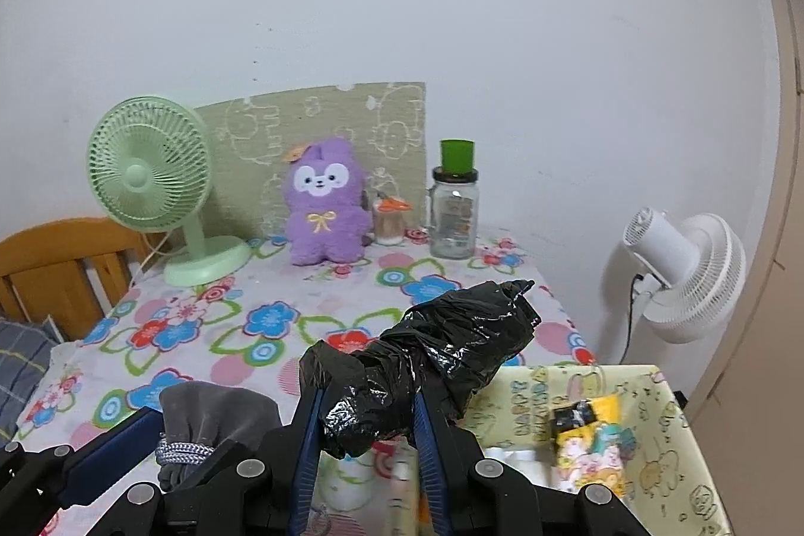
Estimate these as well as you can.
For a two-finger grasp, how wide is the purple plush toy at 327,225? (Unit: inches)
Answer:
4.9
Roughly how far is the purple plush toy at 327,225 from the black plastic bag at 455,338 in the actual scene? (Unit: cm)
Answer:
46.1
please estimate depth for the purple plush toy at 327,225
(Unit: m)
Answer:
0.563
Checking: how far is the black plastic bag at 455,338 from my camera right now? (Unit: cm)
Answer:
13.4
